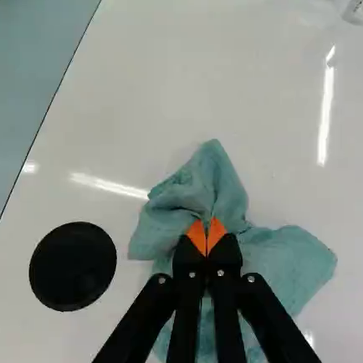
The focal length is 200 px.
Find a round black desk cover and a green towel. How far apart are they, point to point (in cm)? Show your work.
Round black desk cover: at (72, 265), depth ≈ 20.9 cm
Green towel: at (285, 261), depth ≈ 20.0 cm
Gap across the image ≈ 22.1 cm
Depth gap = 20.9 - 20.0 = 0.9 cm
Distance = √(gap across the image² + depth gap²) = √(22.1² + 0.9²) = 22.1 cm
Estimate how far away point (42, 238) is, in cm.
21.7
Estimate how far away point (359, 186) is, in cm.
25.0
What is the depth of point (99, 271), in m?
0.210
